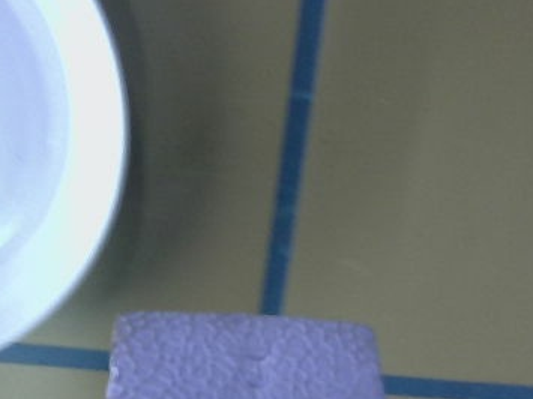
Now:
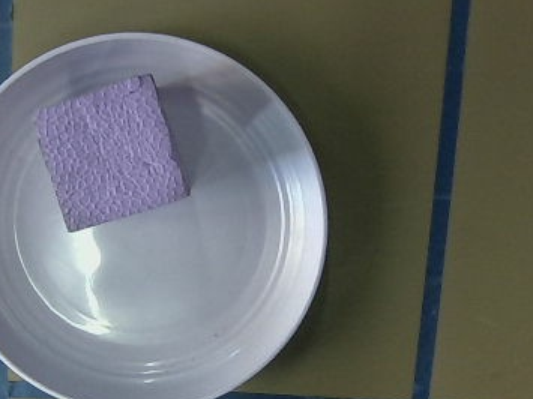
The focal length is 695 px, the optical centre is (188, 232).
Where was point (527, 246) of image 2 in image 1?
[412, 169]
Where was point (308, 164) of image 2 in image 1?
[106, 38]
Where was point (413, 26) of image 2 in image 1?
out of view
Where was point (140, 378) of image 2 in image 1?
out of view
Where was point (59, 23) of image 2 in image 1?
out of view
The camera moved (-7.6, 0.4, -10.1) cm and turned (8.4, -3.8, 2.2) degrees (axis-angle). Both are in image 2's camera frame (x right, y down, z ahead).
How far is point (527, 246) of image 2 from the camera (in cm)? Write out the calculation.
In image 1: (412, 169)
Lens distortion: small
Without the rotation = (412, 169) rotated by (-8.4, 3.8, -2.2) degrees = (463, 261)
Disparity in x = 463 - 527 = -64 px
Pixels from centre = 463 - 188 = 275 px
Depth = (focal length * move right - pixels from centre * move ahead) / disparity = (695 * (-7.6) - 275 * (-10.1)) / (-64) = (-5282 - (-2777.5)) / (-64) = -2504.5 / (-64) = 39.1 cm
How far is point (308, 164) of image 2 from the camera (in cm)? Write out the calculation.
In image 1: (106, 38)
Lens distortion: small
Without the rotation = (106, 38) rotated by (-8.4, 3.8, -2.2) degrees = (149, 147)
Disparity in x = 149 - 308 = -159 px
Pixels from centre = 149 - 188 = -39 px
Depth = (focal length * move right - pixels from centre * move ahead) / disparity = (695 * (-7.6) - (-39) * (-10.1)) / (-159) = (-5282 - 393.9) / (-159) = -5675.9 / (-159) = 35.7 cm
